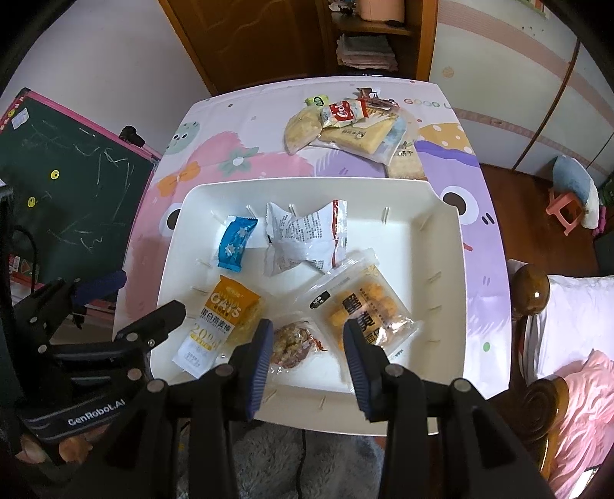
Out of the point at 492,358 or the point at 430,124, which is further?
the point at 430,124

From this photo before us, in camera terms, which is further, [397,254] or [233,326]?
[397,254]

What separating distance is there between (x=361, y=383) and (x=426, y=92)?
1.912 ft

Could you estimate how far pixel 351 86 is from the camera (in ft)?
1.332

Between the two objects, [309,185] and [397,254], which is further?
[397,254]

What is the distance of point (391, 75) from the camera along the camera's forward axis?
804 mm

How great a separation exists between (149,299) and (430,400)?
16.02 inches

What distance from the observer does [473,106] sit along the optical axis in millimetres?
676

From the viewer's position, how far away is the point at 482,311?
239mm

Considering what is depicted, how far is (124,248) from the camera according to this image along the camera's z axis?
0.533 m

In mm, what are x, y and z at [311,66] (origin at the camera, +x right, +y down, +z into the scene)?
(23, -1275, 1111)

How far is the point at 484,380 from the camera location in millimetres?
211

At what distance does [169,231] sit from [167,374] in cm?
24.8

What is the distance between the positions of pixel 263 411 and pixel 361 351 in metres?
0.161

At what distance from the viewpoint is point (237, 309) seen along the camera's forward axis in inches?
9.54

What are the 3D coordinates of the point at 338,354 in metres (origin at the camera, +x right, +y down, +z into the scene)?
(0.033, 0.097, 0.241)

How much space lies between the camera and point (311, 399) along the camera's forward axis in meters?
0.234

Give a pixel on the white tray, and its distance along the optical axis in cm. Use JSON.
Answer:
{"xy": [441, 238], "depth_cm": 22.9}
